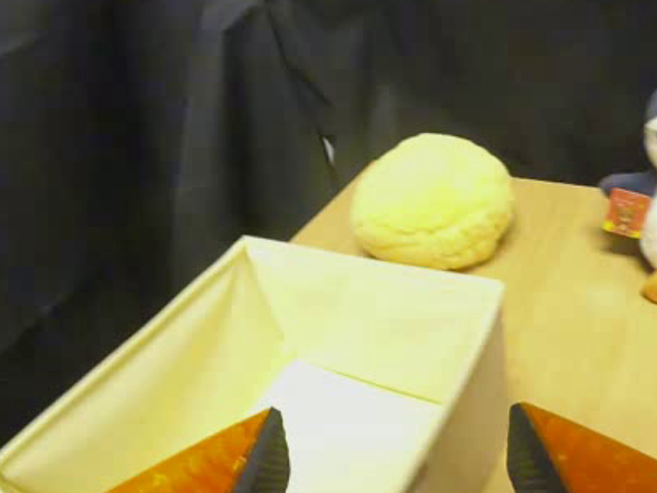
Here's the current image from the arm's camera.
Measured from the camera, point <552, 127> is 28.4 inches away.
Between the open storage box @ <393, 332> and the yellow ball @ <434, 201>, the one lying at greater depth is the yellow ball.
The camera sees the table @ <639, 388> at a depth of 14.4 inches.
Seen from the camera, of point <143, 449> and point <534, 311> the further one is point <534, 311>.
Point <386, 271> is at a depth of 12.8 inches.
